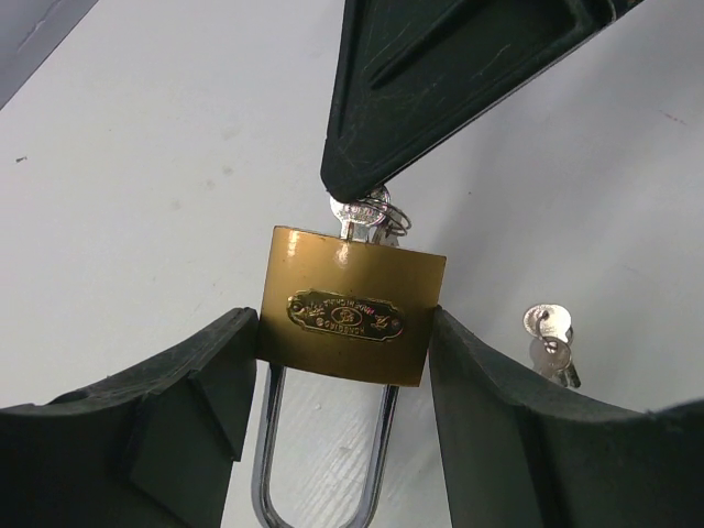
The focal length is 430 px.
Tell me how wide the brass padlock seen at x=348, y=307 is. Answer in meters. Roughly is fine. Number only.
0.05
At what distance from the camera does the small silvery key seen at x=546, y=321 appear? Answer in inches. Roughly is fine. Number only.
9
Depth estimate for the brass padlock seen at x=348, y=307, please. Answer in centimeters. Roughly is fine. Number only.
13
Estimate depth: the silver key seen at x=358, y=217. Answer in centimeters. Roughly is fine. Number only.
14
